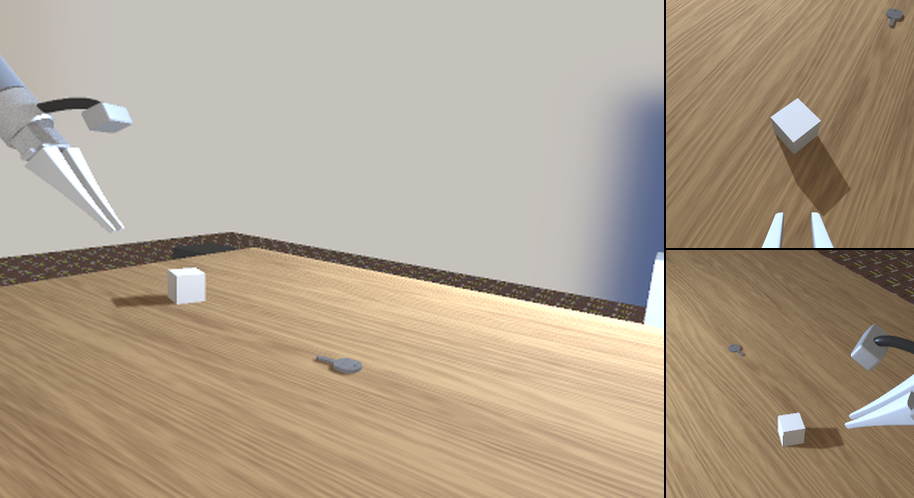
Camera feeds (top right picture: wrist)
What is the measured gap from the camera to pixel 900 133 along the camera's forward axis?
0.742 feet

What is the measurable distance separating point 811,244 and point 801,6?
1.187 ft

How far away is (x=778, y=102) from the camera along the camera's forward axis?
25.3 centimetres

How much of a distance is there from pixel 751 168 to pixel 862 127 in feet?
0.451

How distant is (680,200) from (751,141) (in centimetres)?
9.1

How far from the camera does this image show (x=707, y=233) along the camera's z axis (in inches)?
7.37

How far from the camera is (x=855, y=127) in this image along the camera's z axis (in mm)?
232

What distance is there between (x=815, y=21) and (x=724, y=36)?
5.94 inches

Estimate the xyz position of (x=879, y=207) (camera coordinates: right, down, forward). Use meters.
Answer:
(0.091, 0.084, 0.191)

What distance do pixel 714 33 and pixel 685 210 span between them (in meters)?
0.260

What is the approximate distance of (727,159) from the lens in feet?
0.721

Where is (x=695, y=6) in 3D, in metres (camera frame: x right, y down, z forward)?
(-0.166, -0.206, 0.350)

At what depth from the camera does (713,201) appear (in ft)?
0.657

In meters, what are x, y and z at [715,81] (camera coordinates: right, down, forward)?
(-0.101, -0.058, 0.272)

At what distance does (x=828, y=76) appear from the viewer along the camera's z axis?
0.884 feet

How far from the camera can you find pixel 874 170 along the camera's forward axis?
207 mm

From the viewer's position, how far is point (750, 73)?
0.906ft
